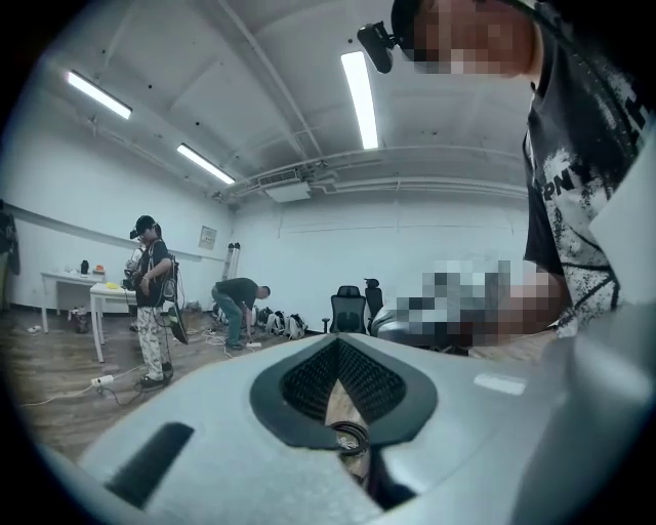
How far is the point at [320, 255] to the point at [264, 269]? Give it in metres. About 1.54m.
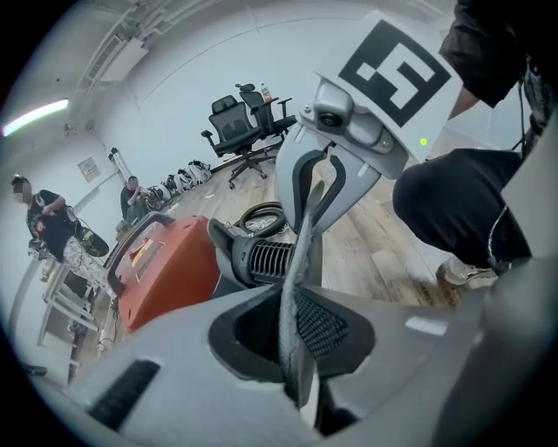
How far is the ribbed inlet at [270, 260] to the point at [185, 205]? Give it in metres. About 2.22m.
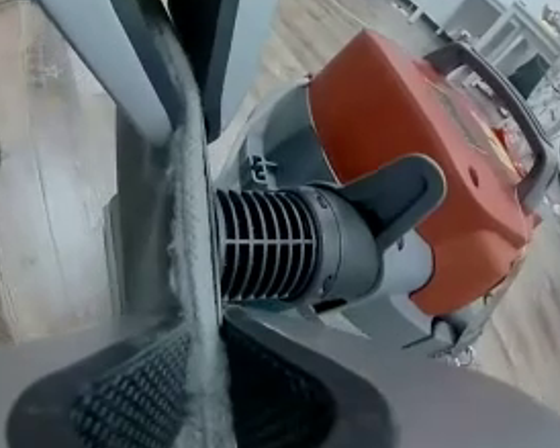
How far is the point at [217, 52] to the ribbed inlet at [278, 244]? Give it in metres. About 0.08m.
